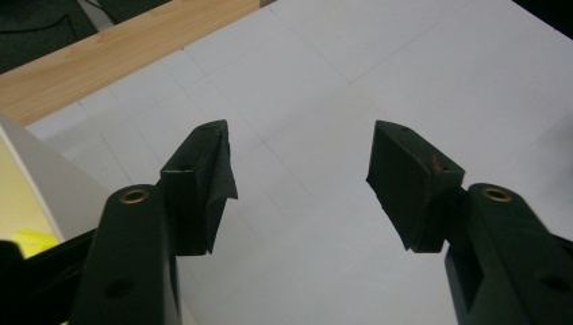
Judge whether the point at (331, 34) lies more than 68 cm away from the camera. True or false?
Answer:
False.
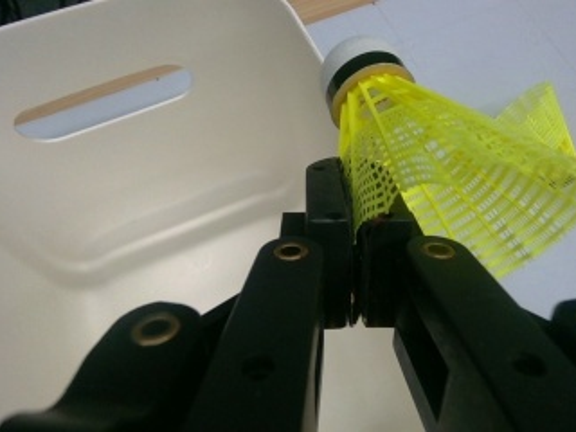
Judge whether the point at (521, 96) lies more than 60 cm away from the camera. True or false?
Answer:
False.
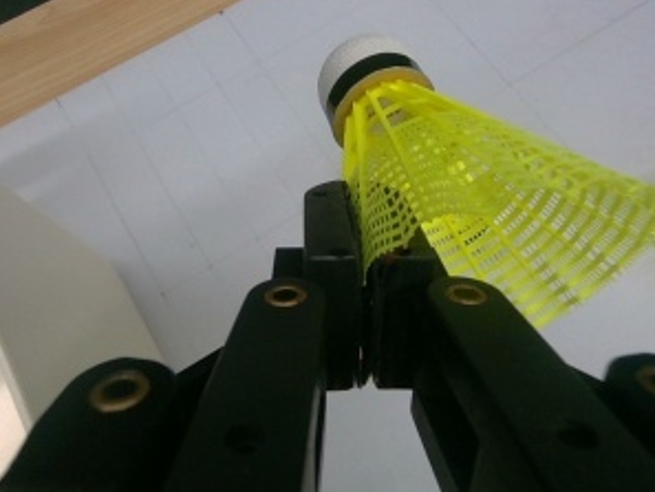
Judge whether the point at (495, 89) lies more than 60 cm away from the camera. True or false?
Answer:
False.
